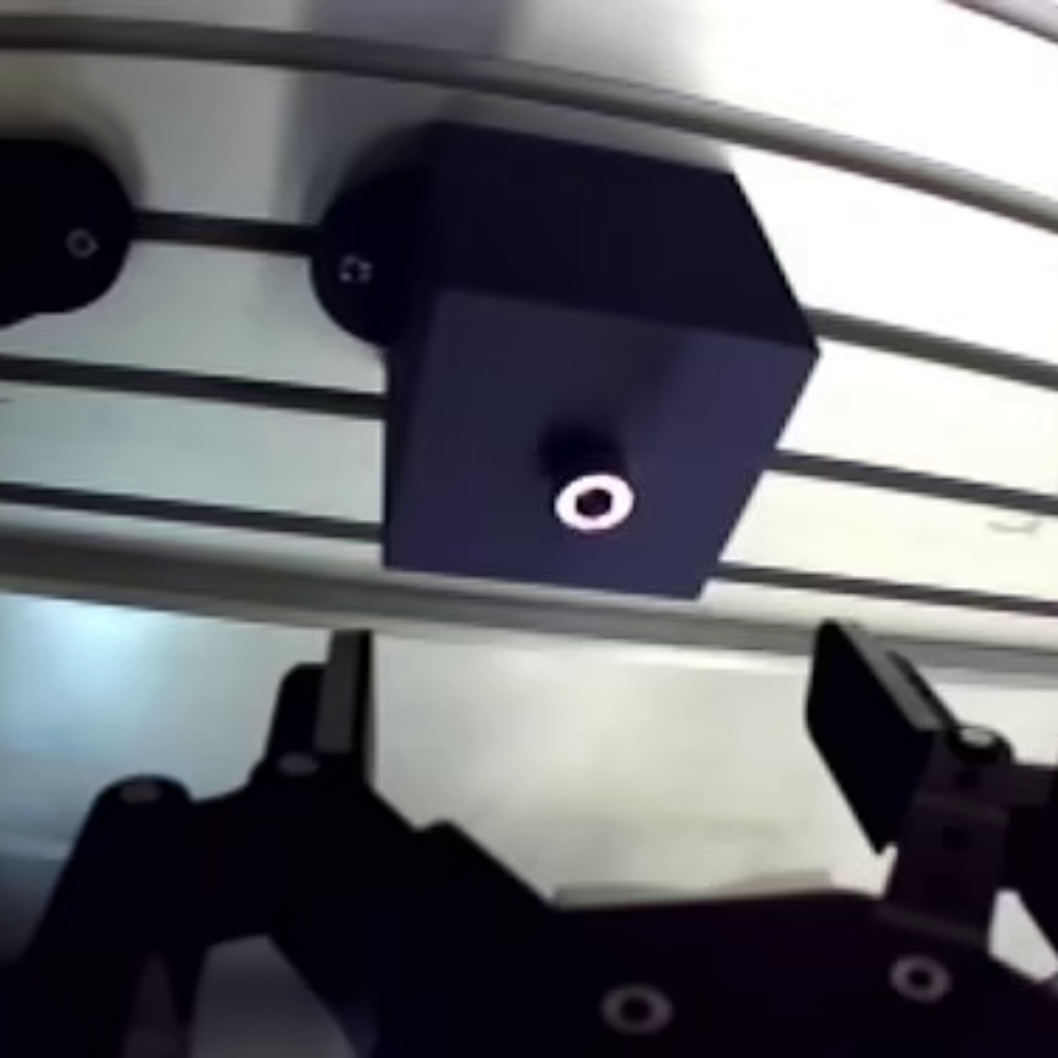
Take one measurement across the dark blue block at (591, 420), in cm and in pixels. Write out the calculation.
Real span ≈ 9.6 cm
Opposite edges: (567, 582), (632, 160)
Span in the image = √((632 − 567)² + (582 − 160)²) = 427 px
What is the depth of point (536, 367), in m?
0.196
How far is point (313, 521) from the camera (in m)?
0.333
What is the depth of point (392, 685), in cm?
37.1
